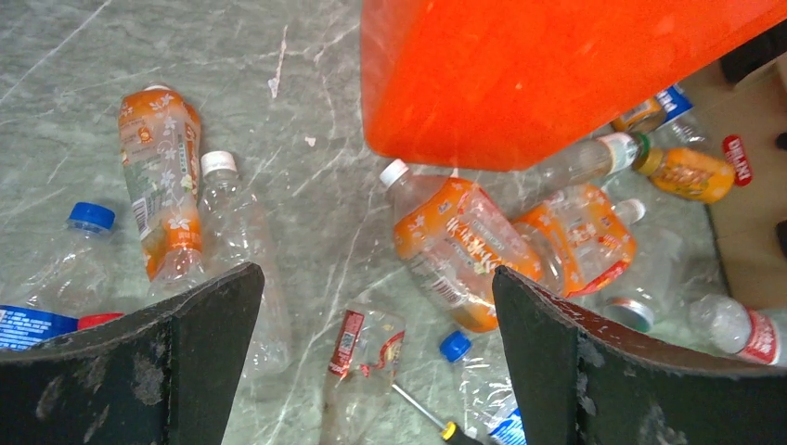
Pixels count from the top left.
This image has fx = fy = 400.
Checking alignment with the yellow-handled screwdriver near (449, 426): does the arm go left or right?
Right.
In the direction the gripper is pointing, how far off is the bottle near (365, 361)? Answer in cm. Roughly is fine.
5 cm.
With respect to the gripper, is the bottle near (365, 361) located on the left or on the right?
Left.
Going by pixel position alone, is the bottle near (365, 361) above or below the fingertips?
Below.
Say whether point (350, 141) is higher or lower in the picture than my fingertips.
Higher.
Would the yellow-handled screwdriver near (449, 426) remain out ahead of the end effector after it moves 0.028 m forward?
No.
